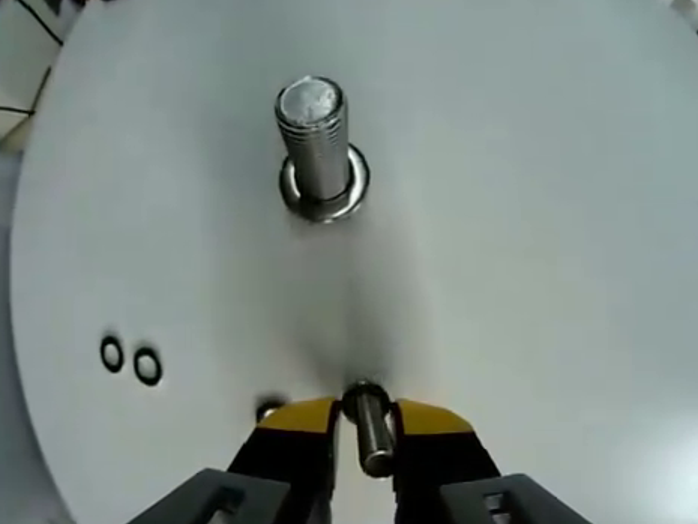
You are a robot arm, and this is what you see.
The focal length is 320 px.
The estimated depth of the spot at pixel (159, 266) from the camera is 13.3 cm.
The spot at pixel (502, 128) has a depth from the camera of 14.5 cm.
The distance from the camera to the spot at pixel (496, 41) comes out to 15.6 cm.
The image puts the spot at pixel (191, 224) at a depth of 13.6 cm.
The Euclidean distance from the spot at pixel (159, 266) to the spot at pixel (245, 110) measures 8.9 cm.
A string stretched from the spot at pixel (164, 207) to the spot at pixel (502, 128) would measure 17.8 cm.
